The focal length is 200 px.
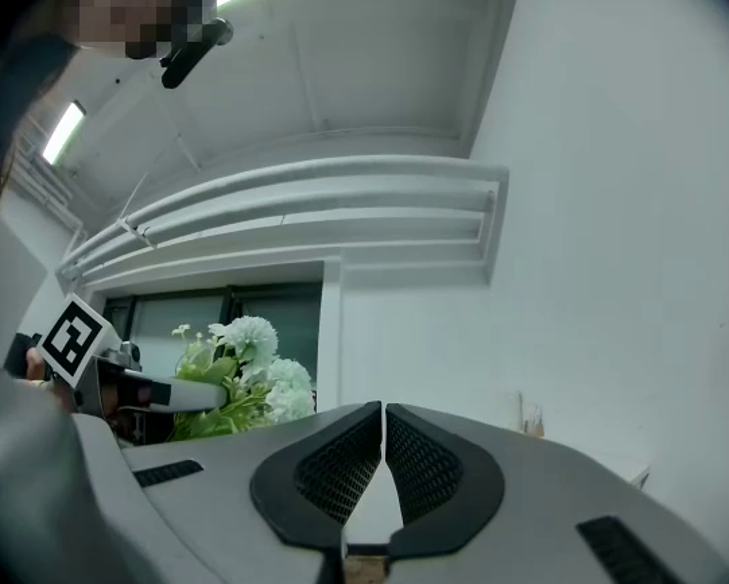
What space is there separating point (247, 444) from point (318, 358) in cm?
103.4

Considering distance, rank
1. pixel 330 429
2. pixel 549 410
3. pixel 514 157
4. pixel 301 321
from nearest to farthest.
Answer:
1. pixel 330 429
2. pixel 549 410
3. pixel 514 157
4. pixel 301 321

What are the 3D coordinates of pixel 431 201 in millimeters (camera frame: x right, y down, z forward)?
(379, -524, 1080)

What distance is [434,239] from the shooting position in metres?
1.31

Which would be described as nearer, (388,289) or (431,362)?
(431,362)

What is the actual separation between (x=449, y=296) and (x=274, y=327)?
4.336ft

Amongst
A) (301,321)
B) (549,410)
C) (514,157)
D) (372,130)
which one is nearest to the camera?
(549,410)

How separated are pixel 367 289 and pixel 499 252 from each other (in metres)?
0.81

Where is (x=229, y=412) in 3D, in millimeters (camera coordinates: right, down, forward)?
(-131, 112, 160)

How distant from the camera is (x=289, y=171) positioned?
0.91m

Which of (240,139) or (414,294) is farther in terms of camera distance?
(240,139)

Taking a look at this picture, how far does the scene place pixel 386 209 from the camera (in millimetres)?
1252

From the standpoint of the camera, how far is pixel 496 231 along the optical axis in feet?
3.39

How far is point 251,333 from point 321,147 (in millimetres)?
2191

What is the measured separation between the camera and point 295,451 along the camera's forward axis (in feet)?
0.20

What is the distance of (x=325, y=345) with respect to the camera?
106.1 centimetres

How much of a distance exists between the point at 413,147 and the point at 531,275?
1.65 m

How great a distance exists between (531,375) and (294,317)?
1.57 meters

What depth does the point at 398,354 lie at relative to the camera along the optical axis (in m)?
1.05

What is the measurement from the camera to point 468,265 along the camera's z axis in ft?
4.01

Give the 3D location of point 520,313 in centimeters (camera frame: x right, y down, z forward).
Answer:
(76.0, 10.2, 82.5)

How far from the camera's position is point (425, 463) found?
0.07 m

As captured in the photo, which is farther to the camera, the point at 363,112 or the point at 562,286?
the point at 363,112
